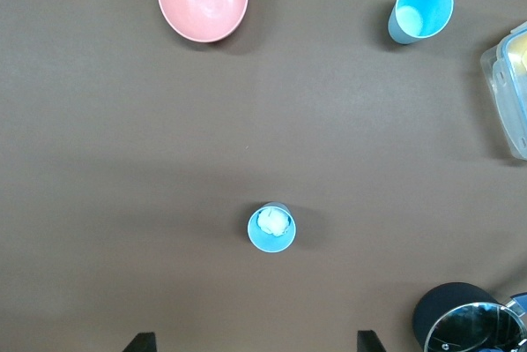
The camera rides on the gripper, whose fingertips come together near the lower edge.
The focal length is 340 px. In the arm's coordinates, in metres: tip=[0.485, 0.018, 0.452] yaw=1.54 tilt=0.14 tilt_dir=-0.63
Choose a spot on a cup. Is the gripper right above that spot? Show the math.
Cup: at (271, 227)
Where the gripper would land: (291, 186)
Error right in the picture ≈ -0.034 m
Error up in the picture ≈ -0.068 m
Picture right, in the arm's axes = (cos(yaw), sin(yaw)) = (cos(1.54), sin(1.54)) = (0.031, 1.000)
Picture up, in the arm's axes = (-sin(yaw), cos(yaw)) = (-1.000, 0.031)
Move = error right × picture right + error up × picture up = -0.034 × (0.031, 1.000) + (-0.068) × (-1.000, 0.031) = (0.067, -0.036) m
New position = tip + move = (0.485, 0.018) + (0.067, -0.036) = (0.552, -0.018) m
Distance to move = √(0.067² + (-0.036)²) = 0.076 m
Lined up (within 0.02 m)? 0.076 ≥ 0.02, so no
